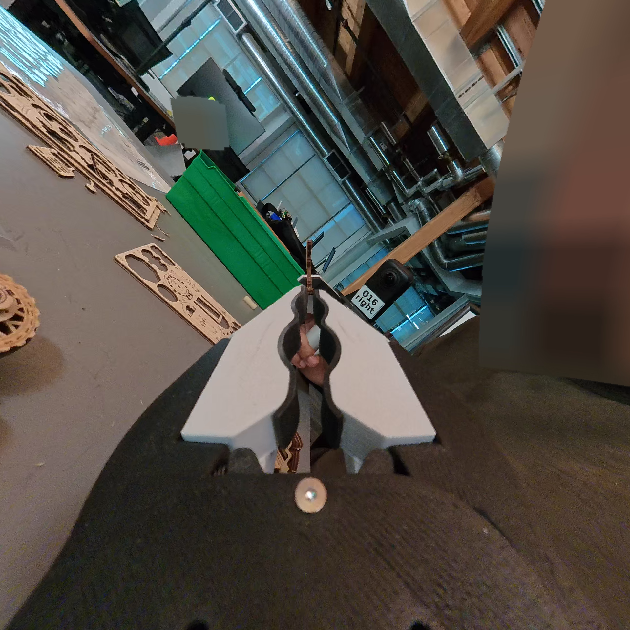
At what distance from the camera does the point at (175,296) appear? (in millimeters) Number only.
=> 260
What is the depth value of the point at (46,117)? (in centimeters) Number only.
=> 28
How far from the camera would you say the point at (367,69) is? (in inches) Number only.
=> 155
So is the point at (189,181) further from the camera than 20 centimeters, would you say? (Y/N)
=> Y
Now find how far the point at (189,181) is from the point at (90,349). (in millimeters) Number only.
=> 404
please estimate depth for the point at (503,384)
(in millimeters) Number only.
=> 259
